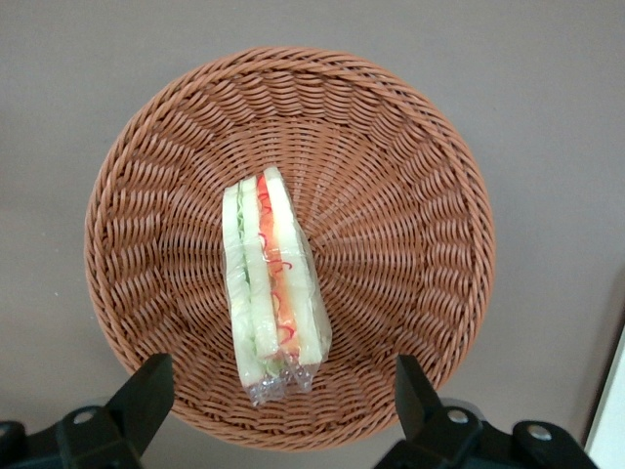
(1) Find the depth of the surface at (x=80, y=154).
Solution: I'd say 12.3 in.
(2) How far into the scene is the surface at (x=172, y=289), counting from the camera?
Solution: Its depth is about 12.4 in.
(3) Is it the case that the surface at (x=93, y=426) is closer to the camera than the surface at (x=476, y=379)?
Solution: Yes
